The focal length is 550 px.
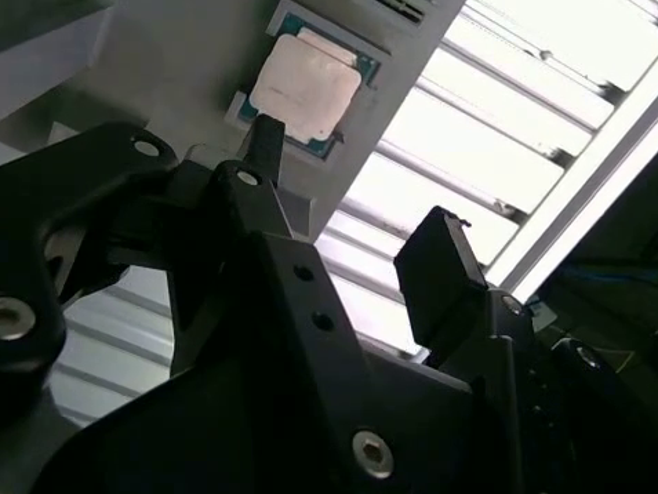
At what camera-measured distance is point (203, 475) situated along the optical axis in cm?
6.2

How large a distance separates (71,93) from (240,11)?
9.5 cm

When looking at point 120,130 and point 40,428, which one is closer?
point 40,428

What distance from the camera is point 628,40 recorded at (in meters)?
0.263

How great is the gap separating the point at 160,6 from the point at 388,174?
0.142 meters

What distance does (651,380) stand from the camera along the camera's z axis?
1.509 meters

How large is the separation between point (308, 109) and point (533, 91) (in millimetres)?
116

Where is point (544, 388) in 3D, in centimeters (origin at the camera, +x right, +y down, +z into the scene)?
(3.6, 2.4, 9.4)

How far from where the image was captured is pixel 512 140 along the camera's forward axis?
28.9 centimetres

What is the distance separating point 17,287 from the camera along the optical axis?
6.5cm

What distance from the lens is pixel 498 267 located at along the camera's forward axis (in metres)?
0.331

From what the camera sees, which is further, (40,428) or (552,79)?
(552,79)

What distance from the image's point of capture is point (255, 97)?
0.253 m

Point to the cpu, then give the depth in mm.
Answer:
(306, 89), 250 mm

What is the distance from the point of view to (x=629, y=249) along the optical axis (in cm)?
127.6

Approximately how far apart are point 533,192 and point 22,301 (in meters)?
0.286

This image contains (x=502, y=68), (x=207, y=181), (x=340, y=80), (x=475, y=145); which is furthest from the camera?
(x=475, y=145)

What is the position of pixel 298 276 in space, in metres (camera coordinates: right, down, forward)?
(-0.005, 0.005, 0.087)
